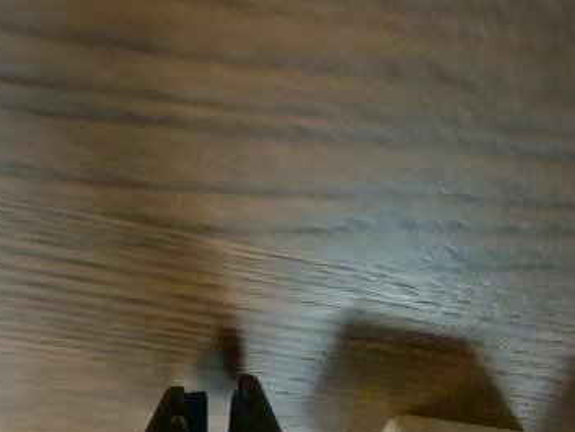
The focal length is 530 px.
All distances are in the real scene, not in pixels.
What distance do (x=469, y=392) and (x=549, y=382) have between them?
0.02m

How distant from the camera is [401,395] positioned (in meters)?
0.11

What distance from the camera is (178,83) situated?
7.3cm

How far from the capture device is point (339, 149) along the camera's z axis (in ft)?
0.27

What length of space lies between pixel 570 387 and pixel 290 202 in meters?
0.07

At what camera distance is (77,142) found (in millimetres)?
75

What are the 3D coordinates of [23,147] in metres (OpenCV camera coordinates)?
(-0.039, -0.010, 0.073)

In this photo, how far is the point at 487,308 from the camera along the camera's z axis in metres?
0.10

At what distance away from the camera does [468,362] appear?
0.11m

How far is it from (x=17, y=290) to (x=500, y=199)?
0.08m

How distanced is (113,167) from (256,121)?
23 millimetres

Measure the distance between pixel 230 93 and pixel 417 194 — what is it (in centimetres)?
3.4

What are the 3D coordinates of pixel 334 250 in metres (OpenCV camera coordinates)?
(0.007, 0.006, 0.090)

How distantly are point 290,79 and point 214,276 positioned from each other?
0.04 metres

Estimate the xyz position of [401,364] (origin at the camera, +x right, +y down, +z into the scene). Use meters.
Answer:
(0.021, 0.028, 0.105)

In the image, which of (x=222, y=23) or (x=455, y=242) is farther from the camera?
(x=455, y=242)

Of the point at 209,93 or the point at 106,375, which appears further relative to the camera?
the point at 106,375

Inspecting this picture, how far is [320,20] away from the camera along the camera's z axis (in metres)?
0.07

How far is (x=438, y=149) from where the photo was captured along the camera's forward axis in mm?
85

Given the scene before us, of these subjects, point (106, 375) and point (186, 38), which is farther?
point (106, 375)

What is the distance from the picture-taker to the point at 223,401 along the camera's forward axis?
0.336 feet
